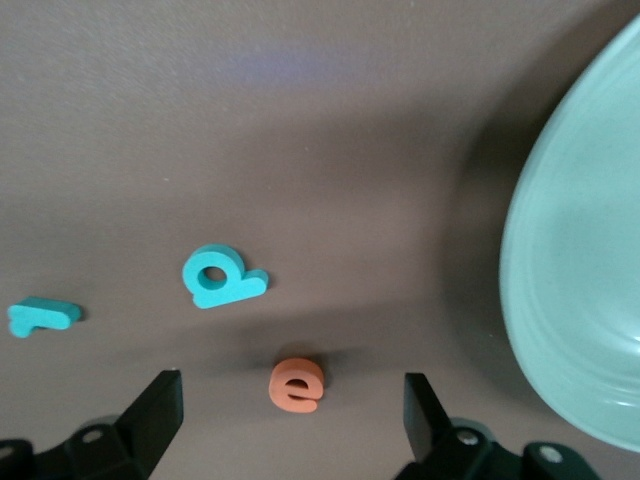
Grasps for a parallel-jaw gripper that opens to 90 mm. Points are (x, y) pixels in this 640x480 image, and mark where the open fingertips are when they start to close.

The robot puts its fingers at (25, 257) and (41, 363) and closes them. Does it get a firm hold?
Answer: Yes

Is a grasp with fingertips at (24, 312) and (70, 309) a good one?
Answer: No

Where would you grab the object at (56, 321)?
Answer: [[35, 274], [60, 348]]

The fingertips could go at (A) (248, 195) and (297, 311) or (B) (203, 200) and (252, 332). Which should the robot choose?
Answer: B

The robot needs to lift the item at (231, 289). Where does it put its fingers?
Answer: [[180, 212], [256, 328]]

